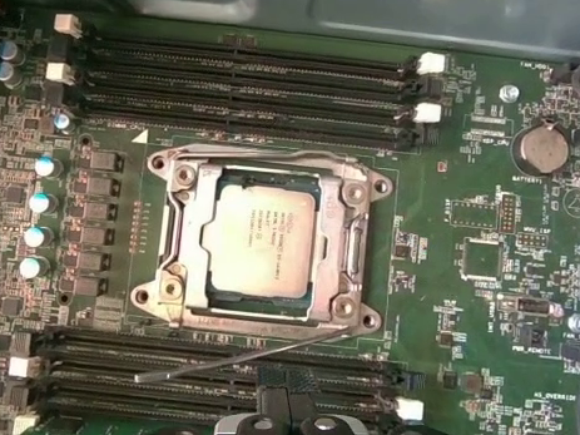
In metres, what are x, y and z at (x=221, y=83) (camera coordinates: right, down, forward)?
(-0.030, -0.058, 0.212)

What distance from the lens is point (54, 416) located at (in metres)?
0.193

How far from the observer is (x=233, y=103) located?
21.1cm

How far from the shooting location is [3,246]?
0.202 metres

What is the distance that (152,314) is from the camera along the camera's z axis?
0.676ft

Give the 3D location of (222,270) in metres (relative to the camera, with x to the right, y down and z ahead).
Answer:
(-0.028, 0.021, 0.202)

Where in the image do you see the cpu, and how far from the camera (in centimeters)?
[262,236], 20.3 centimeters

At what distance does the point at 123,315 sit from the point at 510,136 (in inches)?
7.26

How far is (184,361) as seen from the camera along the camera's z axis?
20.4 centimetres

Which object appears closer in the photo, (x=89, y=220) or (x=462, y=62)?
(x=89, y=220)

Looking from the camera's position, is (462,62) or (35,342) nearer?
(35,342)

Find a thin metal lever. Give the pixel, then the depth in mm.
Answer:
[229,361], 205 mm

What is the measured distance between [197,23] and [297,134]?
6.7cm

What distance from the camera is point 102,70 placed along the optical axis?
207mm

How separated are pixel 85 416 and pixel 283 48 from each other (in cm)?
17.6

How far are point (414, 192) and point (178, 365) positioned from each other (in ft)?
0.405

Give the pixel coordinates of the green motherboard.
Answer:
(457, 207)

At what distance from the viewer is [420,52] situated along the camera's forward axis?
22.0 cm

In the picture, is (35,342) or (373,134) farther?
(373,134)

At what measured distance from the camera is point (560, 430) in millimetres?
218
